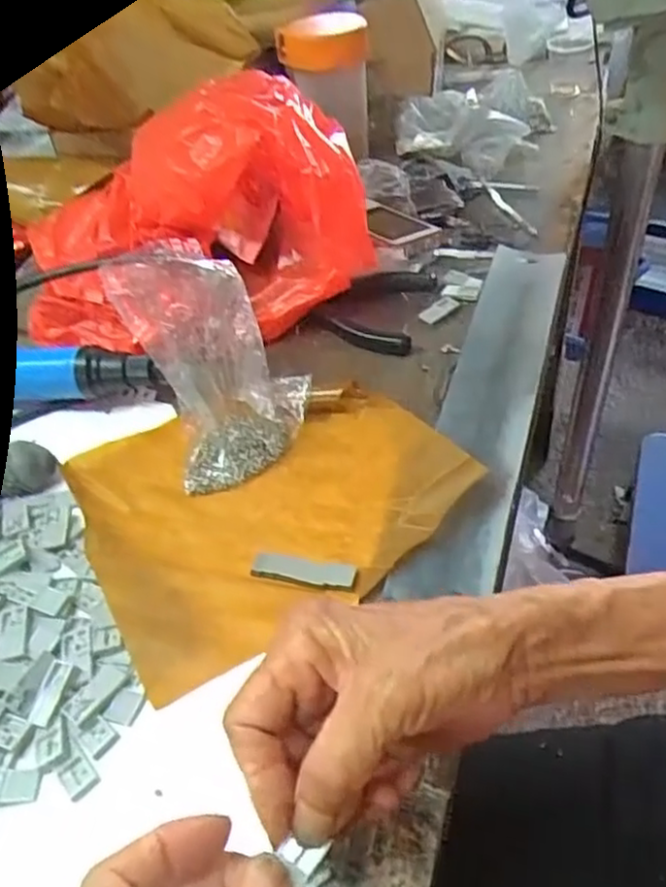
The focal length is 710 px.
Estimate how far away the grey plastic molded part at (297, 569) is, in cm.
35.7
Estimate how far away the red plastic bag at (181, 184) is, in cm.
53.5
